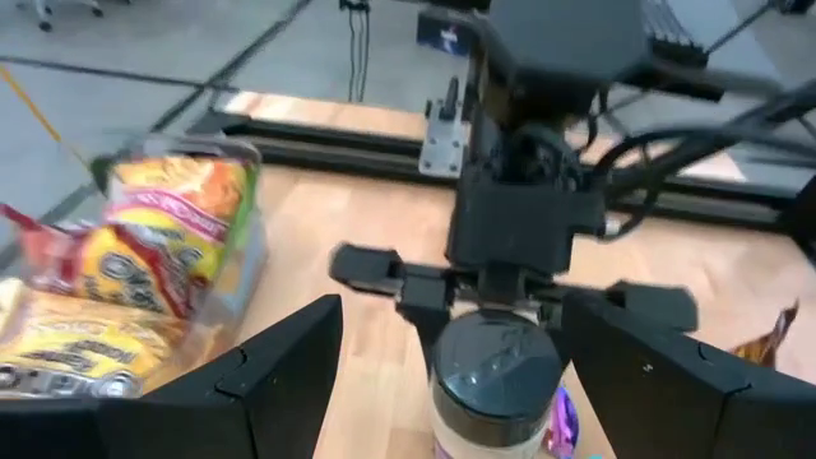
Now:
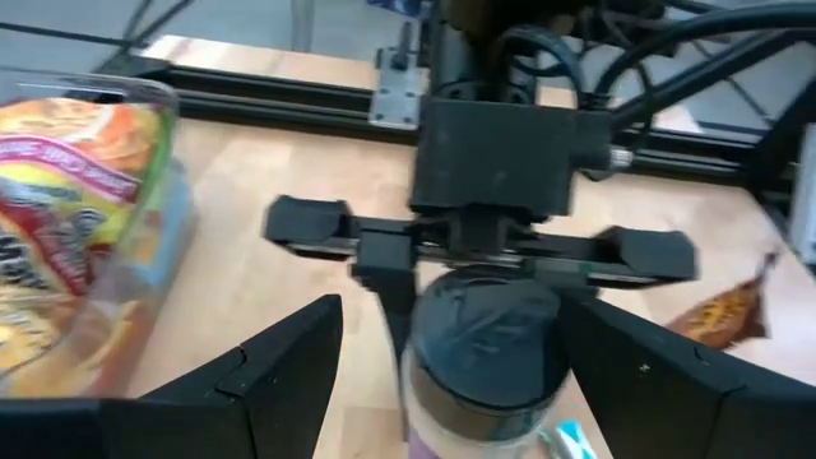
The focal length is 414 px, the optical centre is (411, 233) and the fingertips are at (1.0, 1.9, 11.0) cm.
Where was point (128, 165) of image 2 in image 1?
[221, 211]
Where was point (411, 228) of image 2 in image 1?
[447, 275]
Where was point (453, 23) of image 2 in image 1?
[487, 111]
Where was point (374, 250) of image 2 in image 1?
[415, 292]
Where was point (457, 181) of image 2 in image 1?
[479, 244]
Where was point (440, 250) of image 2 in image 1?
[472, 293]
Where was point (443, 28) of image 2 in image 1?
[480, 110]
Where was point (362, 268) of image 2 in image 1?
[405, 306]
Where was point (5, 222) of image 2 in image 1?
[137, 258]
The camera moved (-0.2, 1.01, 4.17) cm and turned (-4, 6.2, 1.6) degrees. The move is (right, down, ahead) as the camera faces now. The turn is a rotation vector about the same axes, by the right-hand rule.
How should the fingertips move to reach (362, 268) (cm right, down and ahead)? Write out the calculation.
In image 1: (405, 306)
Lens distortion: small, but there's too little parallax to triangulate reliably
Depth ≈ 16.9 cm
Right of the camera = (x − centre x) × depth ÷ focal length = (362 − 411) × 16.9 ÷ 414 = -2.0 cm
Down from the camera = (y − centre y) × depth ÷ focal length = (268 − 233) × 16.9 ÷ 414 = 1.4 cm
From the fingertips = (right, down, depth) − fingertips = (-2.0, 1.4, 16.9) − (1.0, 1.9, 11.0) = (-3.0, -0.5, 5.9) cm
If I closed now, would that point be between the fingertips? no
